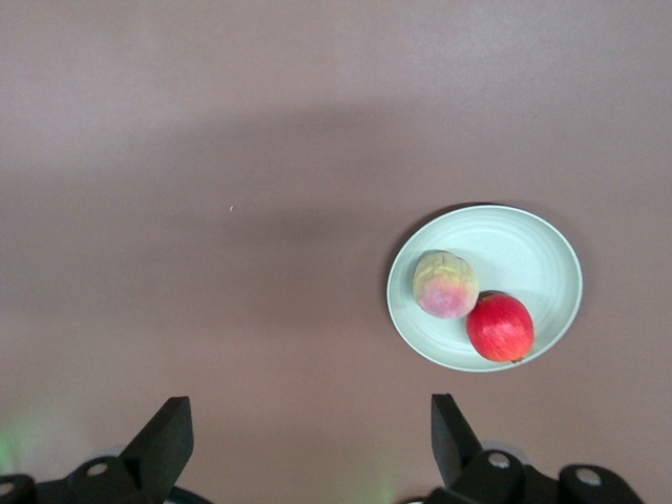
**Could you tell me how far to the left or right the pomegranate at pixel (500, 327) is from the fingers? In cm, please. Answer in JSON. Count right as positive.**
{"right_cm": 19.7}

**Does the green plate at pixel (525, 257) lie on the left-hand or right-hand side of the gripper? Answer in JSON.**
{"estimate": "right"}

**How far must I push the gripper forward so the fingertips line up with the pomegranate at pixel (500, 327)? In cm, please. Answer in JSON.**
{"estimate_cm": 29.0}

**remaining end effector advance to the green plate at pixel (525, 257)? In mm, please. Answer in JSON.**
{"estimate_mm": 322}

